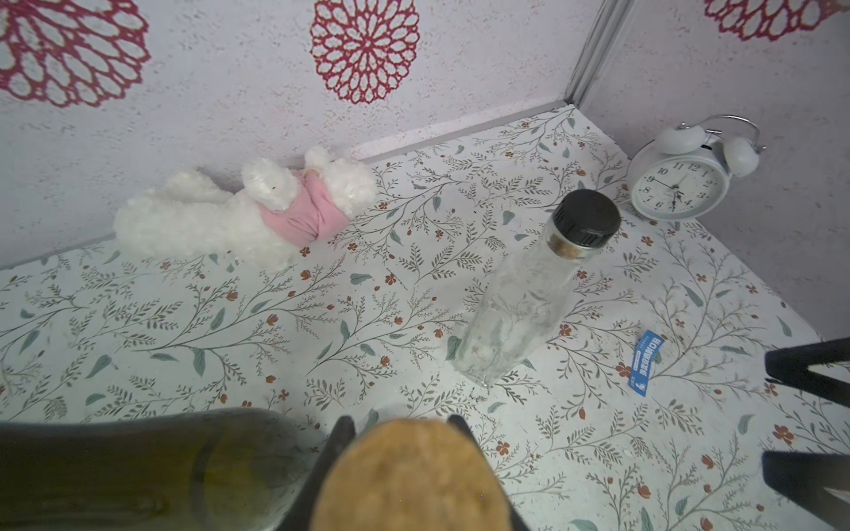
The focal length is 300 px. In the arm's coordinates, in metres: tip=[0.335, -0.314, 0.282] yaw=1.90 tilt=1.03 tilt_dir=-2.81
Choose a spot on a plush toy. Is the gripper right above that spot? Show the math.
Plush toy: pixel (290, 209)
Going straight down, the gripper lands at: (405, 429)
Error right in the picture ≈ -0.136 m
Error up in the picture ≈ 0.231 m
Picture right, in the arm's axes = (cos(yaw), sin(yaw)) = (cos(1.90), sin(1.90)) = (-0.323, 0.946)
Picture up, in the arm's axes = (-sin(yaw), cos(yaw)) = (-0.946, -0.323)
Move = error right · picture right + error up · picture up = -0.136 · (-0.323, 0.946) + 0.231 · (-0.946, -0.323) = (-0.175, -0.203) m
New position = tip + move = (0.335, -0.314) + (-0.175, -0.203) = (0.160, -0.517) m
Length of the move = √((-0.175)² + (-0.203)²) = 0.268 m
Lined up (within 0.02 m)? 0.268 ≥ 0.02, so no
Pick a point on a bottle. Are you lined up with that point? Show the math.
Bottle: pixel (520, 314)
Going straight down, the gripper lands at: (405, 429)
Error right in the picture ≈ 0.084 m
Error up in the picture ≈ 0.077 m
Picture right, in the arm's axes = (cos(yaw), sin(yaw)) = (cos(1.90), sin(1.90)) = (-0.323, 0.946)
Picture up, in the arm's axes = (-sin(yaw), cos(yaw)) = (-0.946, -0.323)
Move = error right · picture right + error up · picture up = 0.084 · (-0.323, 0.946) + 0.077 · (-0.946, -0.323) = (-0.100, 0.055) m
New position = tip + move = (0.335, -0.314) + (-0.100, 0.055) = (0.235, -0.259) m
Length of the move = √((-0.100)² + 0.055²) = 0.114 m
Lined up (within 0.02 m)? 0.114 ≥ 0.02, so no
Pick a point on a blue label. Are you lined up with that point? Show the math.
Blue label: pixel (651, 341)
Going straight down, the gripper lands at: (405, 429)
Error right in the picture ≈ 0.310 m
Error up in the picture ≈ 0.111 m
Picture right, in the arm's axes = (cos(yaw), sin(yaw)) = (cos(1.90), sin(1.90)) = (-0.323, 0.946)
Picture up, in the arm's axes = (-sin(yaw), cos(yaw)) = (-0.946, -0.323)
Move = error right · picture right + error up · picture up = 0.310 · (-0.323, 0.946) + 0.111 · (-0.946, -0.323) = (-0.205, 0.257) m
New position = tip + move = (0.335, -0.314) + (-0.205, 0.257) = (0.130, -0.057) m
Length of the move = √((-0.205)² + 0.257²) = 0.329 m
Lined up (within 0.02 m)? 0.329 ≥ 0.02, so no
